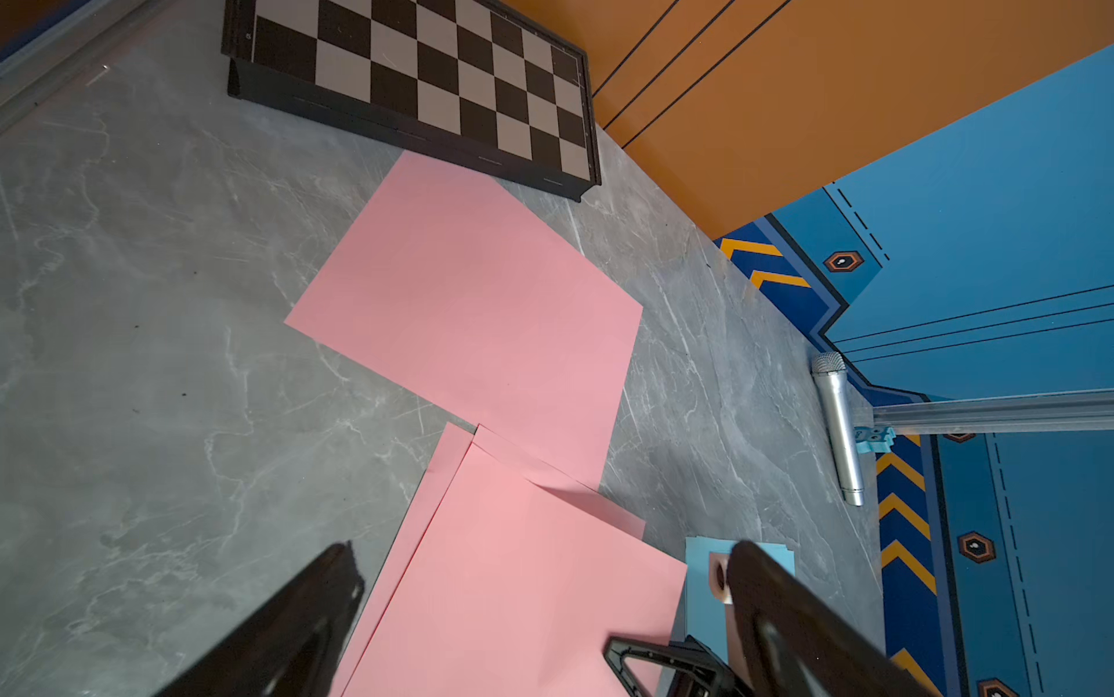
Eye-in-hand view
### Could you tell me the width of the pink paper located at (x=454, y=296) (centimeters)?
20.4

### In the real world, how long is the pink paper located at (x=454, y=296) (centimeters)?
29.3

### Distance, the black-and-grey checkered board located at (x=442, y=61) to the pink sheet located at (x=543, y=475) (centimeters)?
34.6

